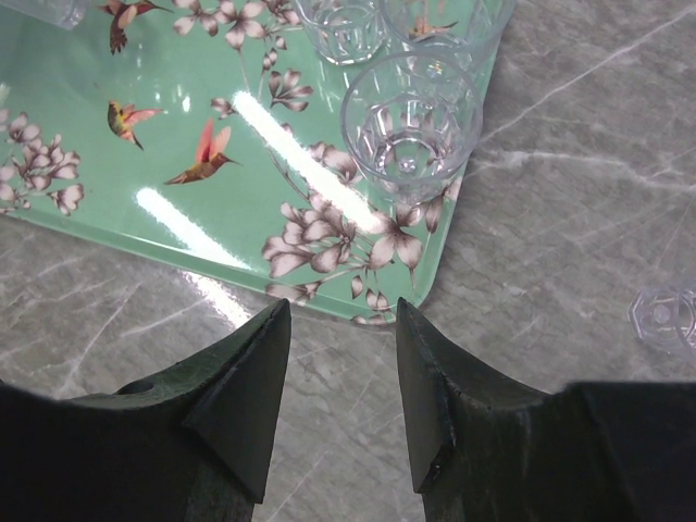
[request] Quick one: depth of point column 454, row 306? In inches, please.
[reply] It's 12.8 in away.
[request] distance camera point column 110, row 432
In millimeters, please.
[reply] About 46 mm from the camera.
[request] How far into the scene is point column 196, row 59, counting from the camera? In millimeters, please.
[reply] It's about 375 mm away.
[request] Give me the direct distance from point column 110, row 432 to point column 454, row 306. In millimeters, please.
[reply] Looks like 298 mm.
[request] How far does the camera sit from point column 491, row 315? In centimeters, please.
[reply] Roughly 32.2 cm from the viewpoint.
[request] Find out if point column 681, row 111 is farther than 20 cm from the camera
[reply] Yes.
